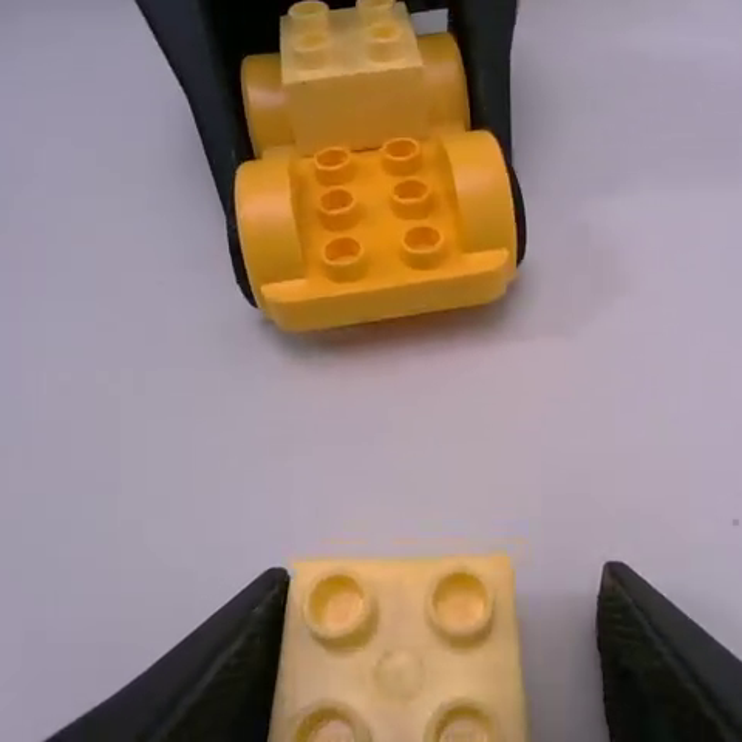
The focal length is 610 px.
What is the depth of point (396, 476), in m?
0.12
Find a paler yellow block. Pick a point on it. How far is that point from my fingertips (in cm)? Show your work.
Where the fingertips would meet: at (448, 600), depth ≈ 9.5 cm
Paler yellow block: at (399, 650), depth ≈ 7.8 cm
Ahead = object depth - fingertip depth = 7.8 - 9.5 = -1.7 cm
Right of the fingertips ≈ -0.6 cm
Down from the fingertips ≈ 0.0 cm
Total distance = √(ahead² + right² + down²) = √((-1.7)² + (-0.6)² + 0.0²) = 1.8 cm
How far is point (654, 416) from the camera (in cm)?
12.4
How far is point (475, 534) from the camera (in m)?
0.11
